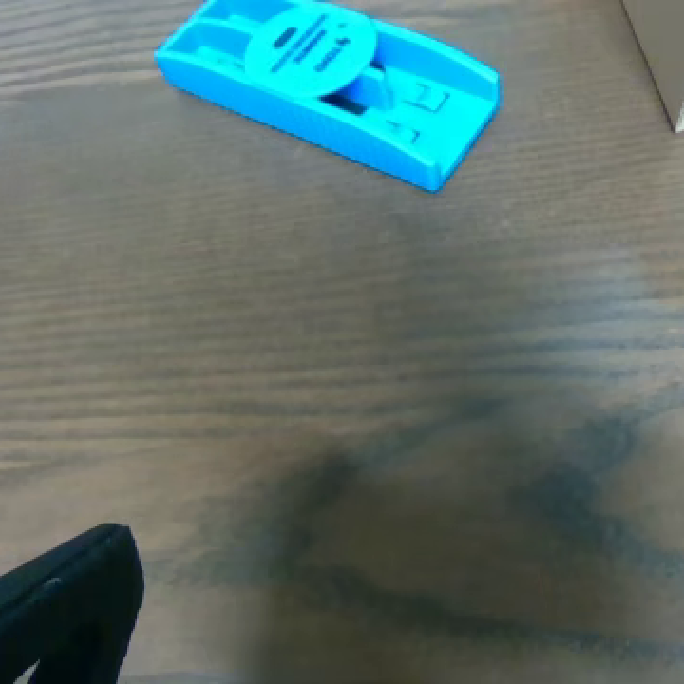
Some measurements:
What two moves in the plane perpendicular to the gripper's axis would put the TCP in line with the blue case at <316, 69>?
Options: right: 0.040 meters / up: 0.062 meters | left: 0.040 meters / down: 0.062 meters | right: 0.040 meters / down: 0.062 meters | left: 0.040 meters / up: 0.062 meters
left: 0.040 meters / up: 0.062 meters

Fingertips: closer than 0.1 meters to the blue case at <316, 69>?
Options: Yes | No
No

